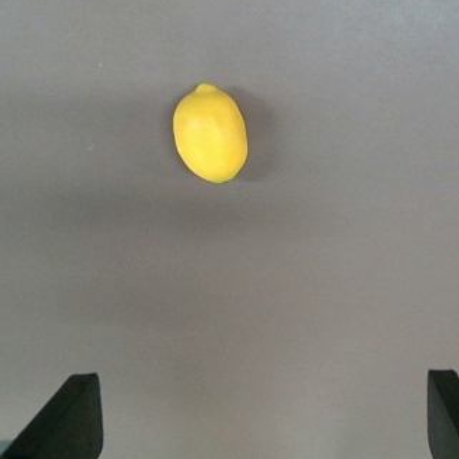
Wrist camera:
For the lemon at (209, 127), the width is 3.1 in.
